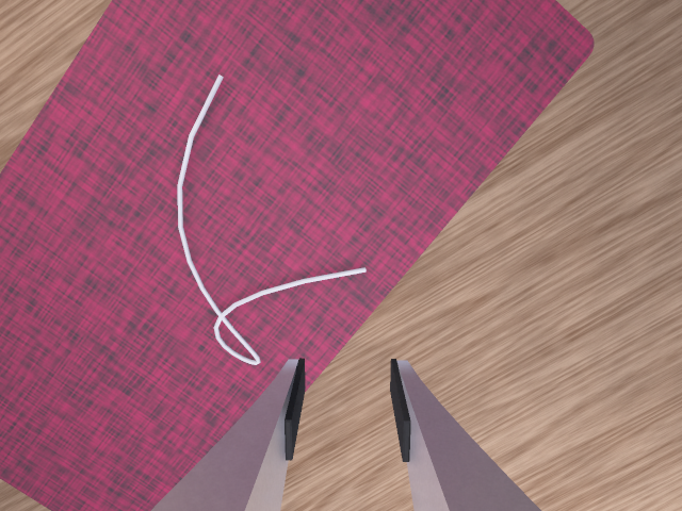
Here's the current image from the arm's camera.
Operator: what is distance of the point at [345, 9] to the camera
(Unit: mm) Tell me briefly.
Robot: Approximately 382 millimetres.
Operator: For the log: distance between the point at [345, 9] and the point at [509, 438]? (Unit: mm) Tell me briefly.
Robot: They're about 429 millimetres apart.
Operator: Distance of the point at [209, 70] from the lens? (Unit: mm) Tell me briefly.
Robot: About 390 millimetres.
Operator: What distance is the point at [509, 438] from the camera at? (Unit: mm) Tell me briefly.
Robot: Roughly 461 millimetres from the viewpoint.
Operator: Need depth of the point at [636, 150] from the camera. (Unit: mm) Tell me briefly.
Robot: About 407 millimetres.
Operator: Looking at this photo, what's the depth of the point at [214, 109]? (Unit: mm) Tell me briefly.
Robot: Depth: 396 millimetres.
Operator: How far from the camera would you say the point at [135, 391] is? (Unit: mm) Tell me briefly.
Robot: Looks like 447 millimetres.
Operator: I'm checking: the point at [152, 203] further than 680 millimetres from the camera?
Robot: no
